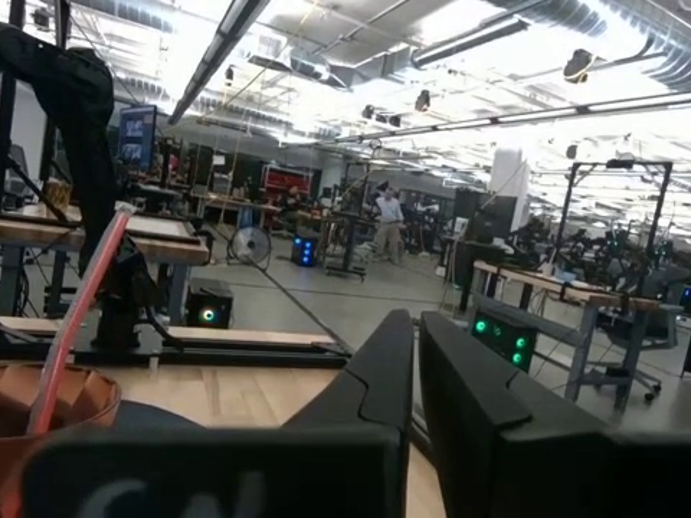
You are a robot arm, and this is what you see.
the spot at pixel (265, 405) further than 0.4 metres from cam
Write 1 for yes and 0 for no. 1
How far is it from the spot at pixel (265, 405) over to the spot at pixel (242, 197)? Report lengths in m. Leave out the unit. 4.92
Is the spot at pixel (480, 287) more distant from the camera than 2 metres? Write 1 for yes and 0 for no. 1
